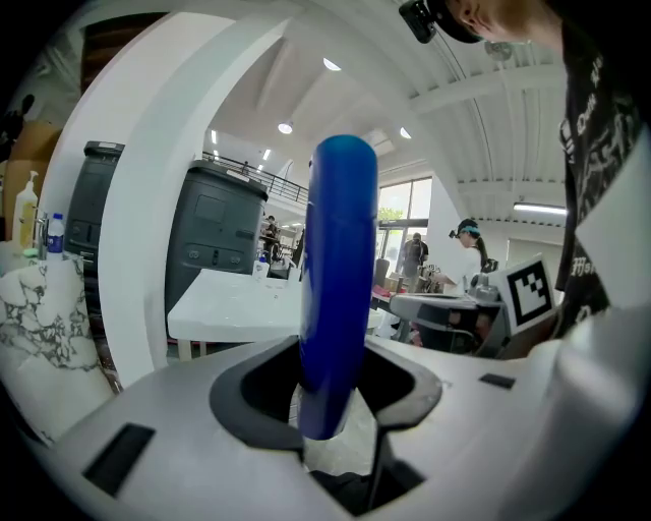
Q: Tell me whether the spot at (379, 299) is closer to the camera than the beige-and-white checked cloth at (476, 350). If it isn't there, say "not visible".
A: not visible
Q: If I'm looking through this camera, how far away is the spot at (316, 314) (mm)? No need to be exact.
A: 67
Q: Would the spot at (323, 315) be farther from the viewpoint than the spot at (449, 328)?
A: No
Q: What's nearer the camera in this picture, the blue bottle at (337, 285) or the spot at (273, 200)? If it isn't there, say "not visible".
A: blue bottle at (337, 285)
